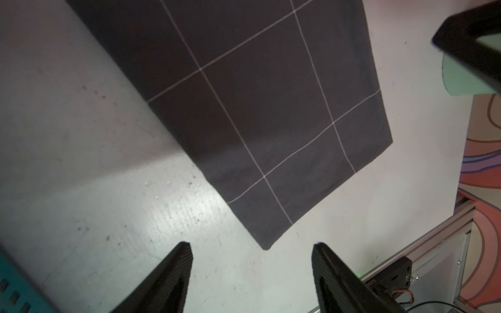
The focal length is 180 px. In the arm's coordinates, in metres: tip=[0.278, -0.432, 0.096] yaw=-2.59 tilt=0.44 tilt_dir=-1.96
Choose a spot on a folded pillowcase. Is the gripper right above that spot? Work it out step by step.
Folded pillowcase: at (257, 108)
Where the gripper would land: (222, 194)
Offset right in the picture ≈ 0.033 m
Offset up in the picture ≈ 0.074 m
Picture right, in the arm's axes = (cos(yaw), sin(yaw)) = (cos(-2.59), sin(-2.59)) = (-0.852, -0.524)
Picture up, in the arm's axes = (-sin(yaw), cos(yaw)) = (0.524, -0.852)
Move = offset right * picture right + offset up * picture up = 0.033 * (-0.852, -0.524) + 0.074 * (0.524, -0.852) = (0.011, -0.080) m
Target = tip + move = (0.278, -0.432) + (0.011, -0.080) = (0.289, -0.512) m
Length of the move = sqrt(0.011^2 + (-0.080)^2) = 0.081 m
Lined up (within 0.02 m)? 0.081 >= 0.02, so no
